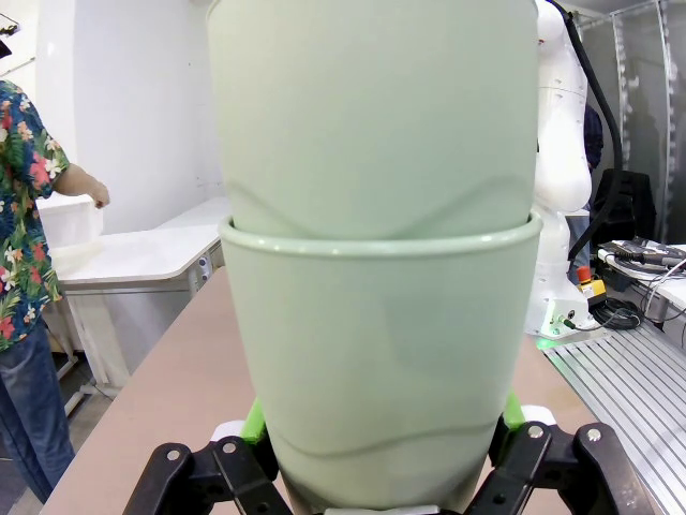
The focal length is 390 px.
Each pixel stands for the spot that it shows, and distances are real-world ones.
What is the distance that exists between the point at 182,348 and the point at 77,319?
5.514 feet

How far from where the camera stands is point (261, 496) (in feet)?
0.256

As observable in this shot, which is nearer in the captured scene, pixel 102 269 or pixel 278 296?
pixel 278 296

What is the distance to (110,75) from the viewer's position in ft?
5.634

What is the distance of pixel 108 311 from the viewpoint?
178.1cm

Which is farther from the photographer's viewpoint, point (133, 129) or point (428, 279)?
point (133, 129)

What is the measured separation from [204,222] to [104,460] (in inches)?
72.48

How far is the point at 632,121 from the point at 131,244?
372.7cm

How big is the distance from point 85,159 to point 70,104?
0.958 ft

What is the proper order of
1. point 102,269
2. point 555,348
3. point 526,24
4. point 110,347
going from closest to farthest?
point 526,24 < point 555,348 < point 102,269 < point 110,347

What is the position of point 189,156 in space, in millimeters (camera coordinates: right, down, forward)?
(-1312, -917, 3004)

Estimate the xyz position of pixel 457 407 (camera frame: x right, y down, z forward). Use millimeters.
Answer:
(25, 32, 80)

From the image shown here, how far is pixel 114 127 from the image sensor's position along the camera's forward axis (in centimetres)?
181.8

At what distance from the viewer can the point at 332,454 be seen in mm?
85

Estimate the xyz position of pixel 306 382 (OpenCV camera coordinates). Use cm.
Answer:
(-0.8, 2.4, 7.8)

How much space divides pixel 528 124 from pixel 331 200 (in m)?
0.041

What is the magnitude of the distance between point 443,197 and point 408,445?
0.056 meters

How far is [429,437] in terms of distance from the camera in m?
0.082

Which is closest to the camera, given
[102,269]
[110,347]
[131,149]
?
[102,269]

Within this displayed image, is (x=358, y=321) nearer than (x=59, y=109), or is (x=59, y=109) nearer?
(x=358, y=321)

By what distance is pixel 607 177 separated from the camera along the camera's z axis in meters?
2.640

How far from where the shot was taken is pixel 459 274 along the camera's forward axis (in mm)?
67

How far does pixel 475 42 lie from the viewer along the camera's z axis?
0.055 metres
